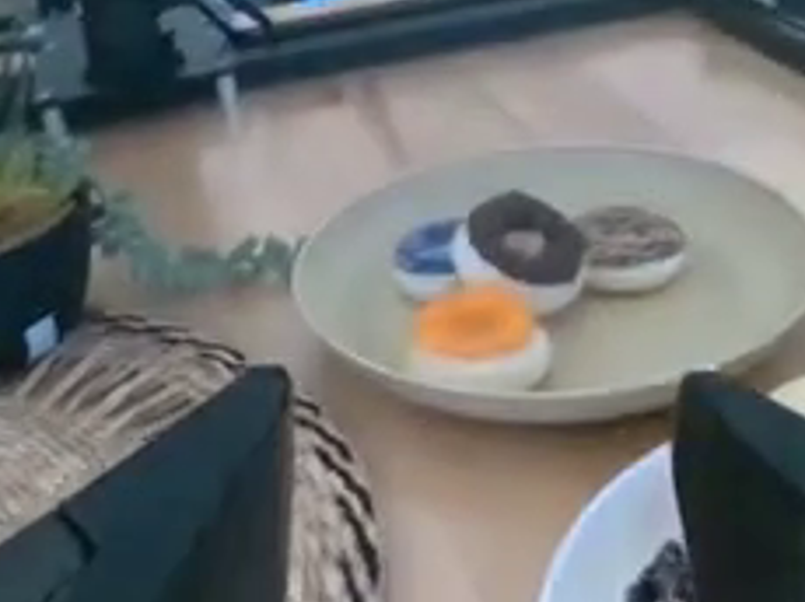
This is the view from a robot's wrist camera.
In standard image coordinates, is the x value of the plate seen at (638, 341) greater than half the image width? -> yes
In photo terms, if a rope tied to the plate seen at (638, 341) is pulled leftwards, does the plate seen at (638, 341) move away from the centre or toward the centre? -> toward the centre
